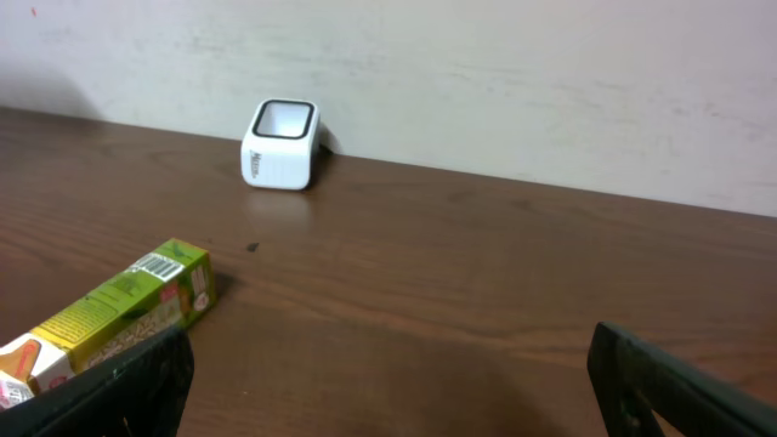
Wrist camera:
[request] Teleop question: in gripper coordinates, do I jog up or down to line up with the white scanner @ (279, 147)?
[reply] Go down.
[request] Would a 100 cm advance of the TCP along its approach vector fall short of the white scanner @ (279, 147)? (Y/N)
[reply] N
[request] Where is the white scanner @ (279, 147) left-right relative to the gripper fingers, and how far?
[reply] Estimate: 5.2 in to the left.
